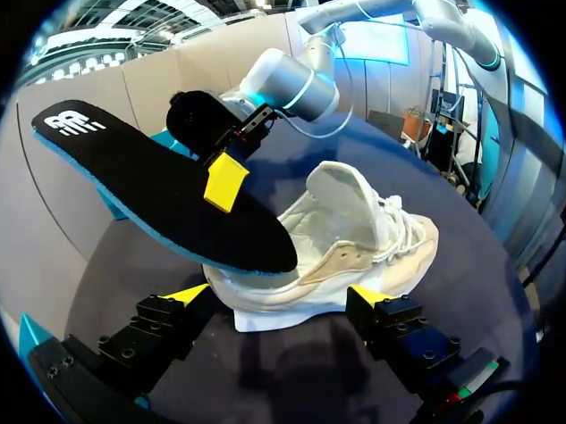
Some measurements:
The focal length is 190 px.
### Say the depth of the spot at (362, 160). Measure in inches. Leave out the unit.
18.2

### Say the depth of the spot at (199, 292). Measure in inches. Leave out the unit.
3.5

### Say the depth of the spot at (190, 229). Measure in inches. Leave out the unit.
3.4

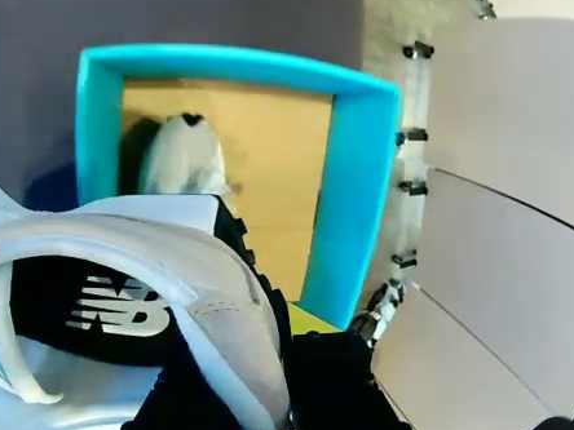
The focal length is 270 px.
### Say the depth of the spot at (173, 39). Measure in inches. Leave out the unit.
10.5

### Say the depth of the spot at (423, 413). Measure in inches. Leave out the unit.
51.5

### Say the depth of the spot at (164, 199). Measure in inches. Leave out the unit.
5.1

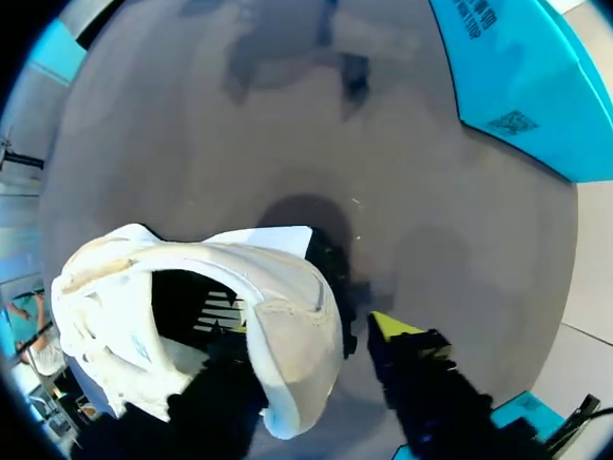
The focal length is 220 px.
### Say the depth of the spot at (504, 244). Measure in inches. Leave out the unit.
6.3

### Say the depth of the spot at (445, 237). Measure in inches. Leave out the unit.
6.3

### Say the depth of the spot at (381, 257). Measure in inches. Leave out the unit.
6.4

